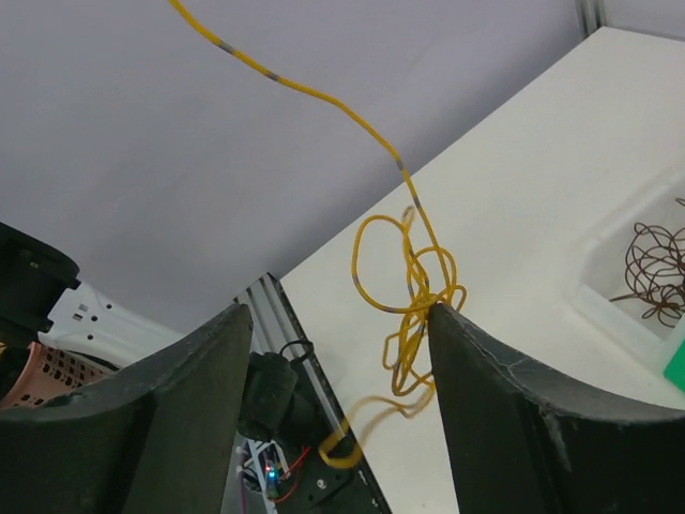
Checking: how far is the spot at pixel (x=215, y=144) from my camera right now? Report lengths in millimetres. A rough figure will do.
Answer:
Roughly 685 millimeters.
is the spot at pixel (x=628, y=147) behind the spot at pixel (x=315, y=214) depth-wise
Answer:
No.
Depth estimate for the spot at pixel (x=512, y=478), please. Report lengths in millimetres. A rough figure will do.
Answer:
That's 74 millimeters.
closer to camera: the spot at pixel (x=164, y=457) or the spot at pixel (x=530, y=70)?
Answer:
Closer: the spot at pixel (x=164, y=457)
